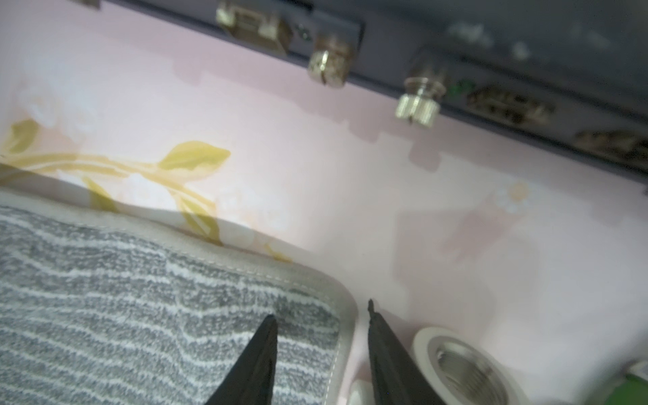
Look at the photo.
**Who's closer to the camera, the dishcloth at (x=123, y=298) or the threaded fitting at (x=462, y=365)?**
The threaded fitting

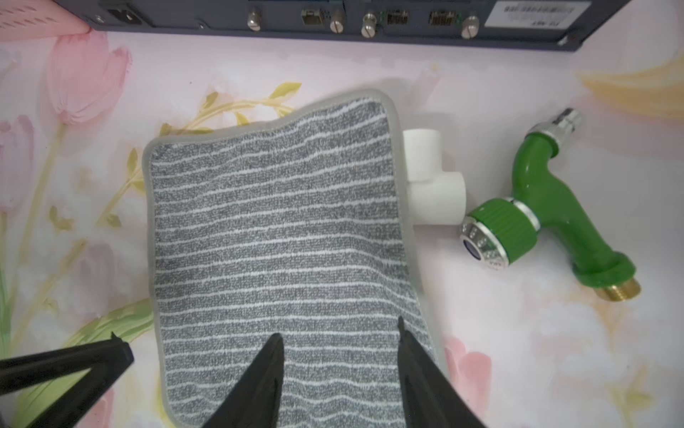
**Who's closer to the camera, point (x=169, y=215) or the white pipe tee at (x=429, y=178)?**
The white pipe tee at (x=429, y=178)

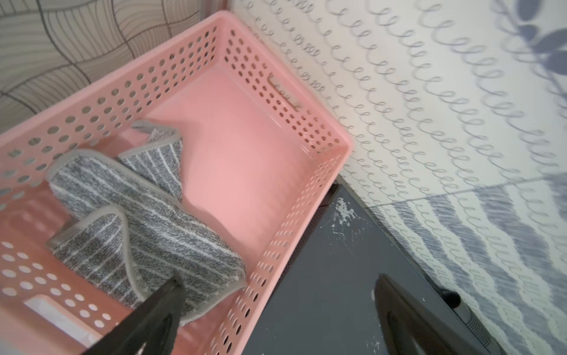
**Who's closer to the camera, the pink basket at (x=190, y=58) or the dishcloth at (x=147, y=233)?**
The dishcloth

